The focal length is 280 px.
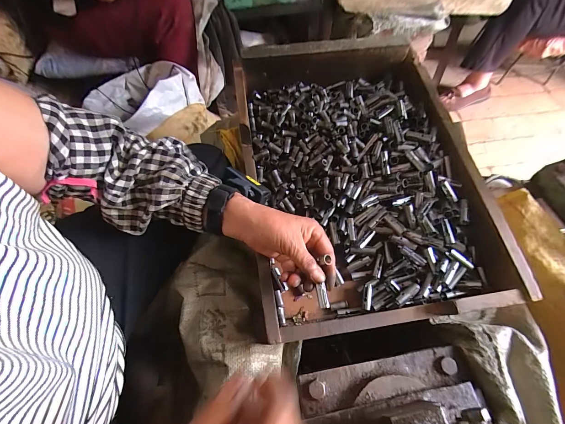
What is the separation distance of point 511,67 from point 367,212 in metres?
1.359

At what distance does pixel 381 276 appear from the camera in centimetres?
41.3

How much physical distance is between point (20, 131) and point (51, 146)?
0.025m

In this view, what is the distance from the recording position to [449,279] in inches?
14.86

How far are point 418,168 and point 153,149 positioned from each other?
37.7 cm

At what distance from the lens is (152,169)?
35.7 centimetres

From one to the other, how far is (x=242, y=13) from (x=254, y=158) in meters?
0.636

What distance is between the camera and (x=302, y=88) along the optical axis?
50.4 centimetres

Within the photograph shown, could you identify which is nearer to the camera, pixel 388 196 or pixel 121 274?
pixel 388 196

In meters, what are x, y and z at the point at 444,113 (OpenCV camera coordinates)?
(0.262, -0.159, 0.451)

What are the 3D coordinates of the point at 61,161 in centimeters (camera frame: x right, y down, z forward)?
(-22.7, -5.2, 29.0)

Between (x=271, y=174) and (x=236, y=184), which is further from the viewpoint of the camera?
(x=271, y=174)

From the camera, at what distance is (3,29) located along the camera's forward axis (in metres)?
0.831

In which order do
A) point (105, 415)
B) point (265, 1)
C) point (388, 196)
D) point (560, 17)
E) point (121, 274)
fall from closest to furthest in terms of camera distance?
point (105, 415) < point (388, 196) < point (121, 274) < point (265, 1) < point (560, 17)

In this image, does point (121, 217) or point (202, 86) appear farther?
point (202, 86)

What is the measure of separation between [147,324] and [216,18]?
0.791 meters

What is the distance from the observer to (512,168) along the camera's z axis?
1.042m

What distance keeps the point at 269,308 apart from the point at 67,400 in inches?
8.42

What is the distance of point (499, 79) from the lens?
4.148 ft

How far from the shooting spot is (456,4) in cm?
84.3

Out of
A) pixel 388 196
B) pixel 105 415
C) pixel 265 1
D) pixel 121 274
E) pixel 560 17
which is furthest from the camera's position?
pixel 560 17

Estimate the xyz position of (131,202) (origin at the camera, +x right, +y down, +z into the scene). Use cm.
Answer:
(-19.6, -1.2, 36.6)

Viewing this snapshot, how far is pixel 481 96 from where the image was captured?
116.5 centimetres
